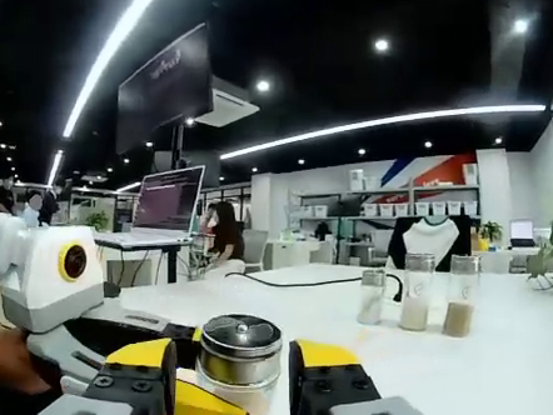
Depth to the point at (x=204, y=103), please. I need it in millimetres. 696 millimetres
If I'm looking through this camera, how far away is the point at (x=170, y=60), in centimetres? 77.8 centimetres
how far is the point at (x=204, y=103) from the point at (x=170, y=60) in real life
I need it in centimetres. 28.7 centimetres
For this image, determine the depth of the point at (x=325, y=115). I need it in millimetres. 4273 millimetres
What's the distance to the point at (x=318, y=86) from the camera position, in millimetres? 3452 millimetres
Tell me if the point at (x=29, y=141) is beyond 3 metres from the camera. Yes
